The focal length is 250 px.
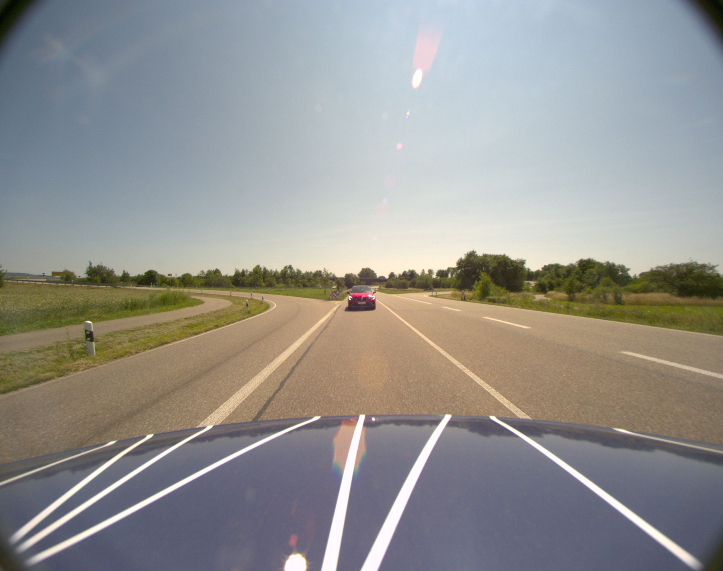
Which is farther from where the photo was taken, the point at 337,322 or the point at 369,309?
the point at 369,309

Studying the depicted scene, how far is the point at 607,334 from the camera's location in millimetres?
7680

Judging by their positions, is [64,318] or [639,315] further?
[639,315]

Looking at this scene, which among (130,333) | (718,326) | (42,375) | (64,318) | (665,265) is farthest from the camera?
(665,265)

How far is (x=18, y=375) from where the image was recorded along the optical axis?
236 inches

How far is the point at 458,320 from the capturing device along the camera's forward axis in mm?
11162

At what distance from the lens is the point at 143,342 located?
9507 millimetres

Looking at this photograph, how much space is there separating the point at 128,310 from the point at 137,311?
76cm

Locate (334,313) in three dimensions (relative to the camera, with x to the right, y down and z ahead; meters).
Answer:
(-1.75, 1.55, 15.82)

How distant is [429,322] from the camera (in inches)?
427

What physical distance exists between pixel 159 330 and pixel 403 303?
53.4 feet

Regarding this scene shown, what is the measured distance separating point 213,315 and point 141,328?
220 inches

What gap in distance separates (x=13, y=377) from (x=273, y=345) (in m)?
5.67

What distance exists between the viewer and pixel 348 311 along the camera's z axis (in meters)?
16.6

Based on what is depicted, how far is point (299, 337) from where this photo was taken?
868cm

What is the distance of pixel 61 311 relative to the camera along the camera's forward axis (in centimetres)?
1291

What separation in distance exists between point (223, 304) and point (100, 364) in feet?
72.4

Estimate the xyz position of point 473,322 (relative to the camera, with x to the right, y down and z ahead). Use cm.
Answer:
(460, 141, 1057)

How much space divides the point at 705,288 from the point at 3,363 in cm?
6994

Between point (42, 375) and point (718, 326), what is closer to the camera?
point (42, 375)

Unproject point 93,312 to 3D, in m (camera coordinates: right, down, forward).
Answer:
(-14.95, 1.35, 14.07)

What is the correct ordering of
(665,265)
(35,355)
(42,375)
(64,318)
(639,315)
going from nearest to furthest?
1. (42,375)
2. (35,355)
3. (64,318)
4. (639,315)
5. (665,265)

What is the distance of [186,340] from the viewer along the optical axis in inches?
342
